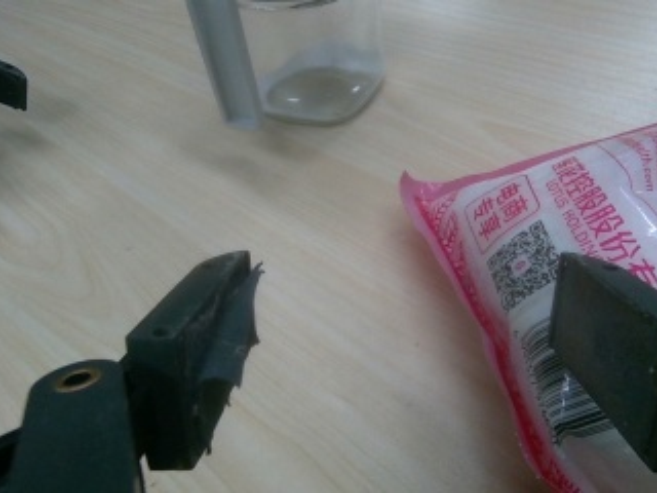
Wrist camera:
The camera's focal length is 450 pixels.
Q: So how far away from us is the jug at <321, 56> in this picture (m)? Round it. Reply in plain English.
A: Close to 0.23 m.
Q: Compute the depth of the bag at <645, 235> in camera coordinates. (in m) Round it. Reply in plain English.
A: Roughly 0.10 m from the viewpoint.
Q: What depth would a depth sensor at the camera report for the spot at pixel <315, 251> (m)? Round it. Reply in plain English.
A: The spot at pixel <315, 251> sits about 0.20 m away.
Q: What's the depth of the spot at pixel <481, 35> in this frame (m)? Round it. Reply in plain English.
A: About 0.30 m from the camera.
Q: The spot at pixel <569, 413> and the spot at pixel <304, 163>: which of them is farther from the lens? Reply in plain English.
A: That would be the spot at pixel <304, 163>.
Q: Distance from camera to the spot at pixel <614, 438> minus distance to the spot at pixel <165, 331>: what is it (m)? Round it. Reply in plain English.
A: 0.02 m farther.
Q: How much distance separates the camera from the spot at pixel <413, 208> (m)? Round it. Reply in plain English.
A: I'd say 0.18 m.
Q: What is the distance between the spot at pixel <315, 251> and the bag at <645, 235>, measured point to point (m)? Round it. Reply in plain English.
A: About 0.12 m.
